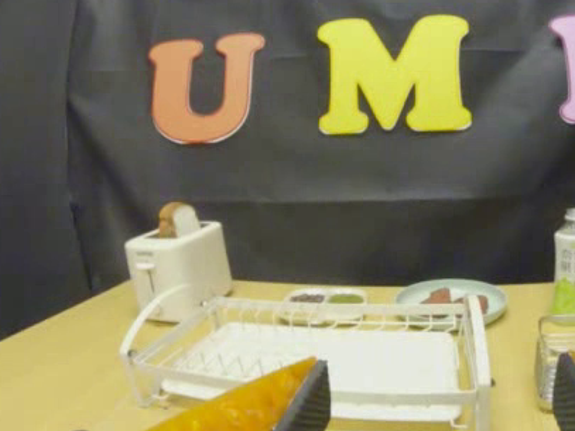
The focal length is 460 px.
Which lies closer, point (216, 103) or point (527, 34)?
point (527, 34)

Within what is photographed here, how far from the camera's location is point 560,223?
0.87 metres

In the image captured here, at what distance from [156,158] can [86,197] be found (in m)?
0.27

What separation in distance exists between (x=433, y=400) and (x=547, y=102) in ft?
2.64

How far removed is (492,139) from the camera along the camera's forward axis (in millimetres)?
901

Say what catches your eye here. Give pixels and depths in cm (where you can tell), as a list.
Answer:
- white toaster (177, 260): 75.3 cm
- white wire dish rack (384, 362)
- small clear wire basket (548, 353)
- green bottle (571, 269): 58.3 cm

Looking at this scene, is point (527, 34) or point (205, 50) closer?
point (527, 34)

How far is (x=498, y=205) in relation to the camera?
2.994 feet

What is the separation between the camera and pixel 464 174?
3.053 feet

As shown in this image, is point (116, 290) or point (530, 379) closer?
point (530, 379)

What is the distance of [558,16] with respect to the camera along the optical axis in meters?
0.81

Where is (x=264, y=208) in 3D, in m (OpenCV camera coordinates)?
(-0.055, -0.018, 1.075)

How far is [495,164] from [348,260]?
0.41 m

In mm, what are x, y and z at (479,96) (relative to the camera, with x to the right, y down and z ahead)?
(411, -302, 905)

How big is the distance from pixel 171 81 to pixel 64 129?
1.249ft

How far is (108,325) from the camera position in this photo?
2.537 feet

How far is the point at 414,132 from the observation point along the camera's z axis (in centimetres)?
95.9

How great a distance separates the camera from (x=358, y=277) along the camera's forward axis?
1.03 m
